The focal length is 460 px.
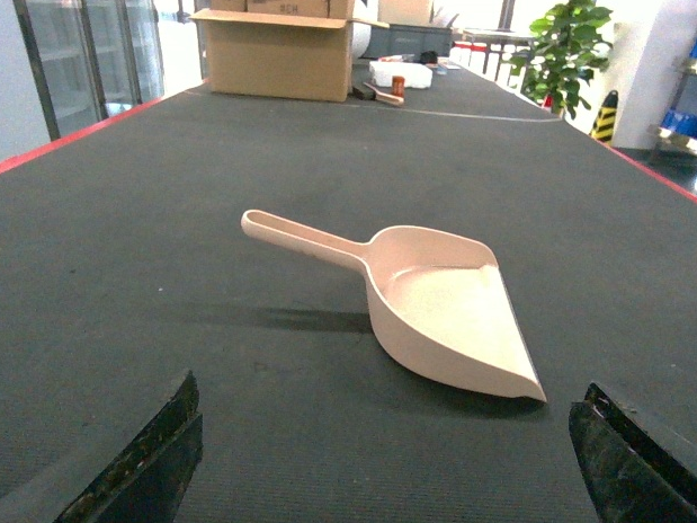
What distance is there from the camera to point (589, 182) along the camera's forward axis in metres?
0.921

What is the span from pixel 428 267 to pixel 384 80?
1552 millimetres

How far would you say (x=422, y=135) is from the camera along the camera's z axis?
117.7 centimetres

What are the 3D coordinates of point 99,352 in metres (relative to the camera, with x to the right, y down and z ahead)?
(-0.219, 0.080, 0.398)

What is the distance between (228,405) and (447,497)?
17.7 centimetres

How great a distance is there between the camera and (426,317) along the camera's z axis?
1.510 feet

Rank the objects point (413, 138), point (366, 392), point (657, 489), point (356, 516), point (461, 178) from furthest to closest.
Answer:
point (413, 138)
point (461, 178)
point (366, 392)
point (356, 516)
point (657, 489)

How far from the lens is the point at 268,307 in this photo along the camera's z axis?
1.534 ft

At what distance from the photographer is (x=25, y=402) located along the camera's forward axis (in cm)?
34.5

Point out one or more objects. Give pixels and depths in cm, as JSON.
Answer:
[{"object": "tray", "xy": [444, 312], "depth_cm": 46.9}]

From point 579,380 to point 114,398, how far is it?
393mm

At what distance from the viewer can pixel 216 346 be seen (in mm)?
411

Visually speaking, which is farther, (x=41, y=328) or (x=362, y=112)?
(x=362, y=112)

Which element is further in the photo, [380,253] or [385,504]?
[380,253]

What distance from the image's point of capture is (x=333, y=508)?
287 millimetres

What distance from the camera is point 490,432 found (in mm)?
342

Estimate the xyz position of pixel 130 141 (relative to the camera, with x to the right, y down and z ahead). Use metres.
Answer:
(-0.465, -0.256, 0.973)

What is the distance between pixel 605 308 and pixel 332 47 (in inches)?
47.96
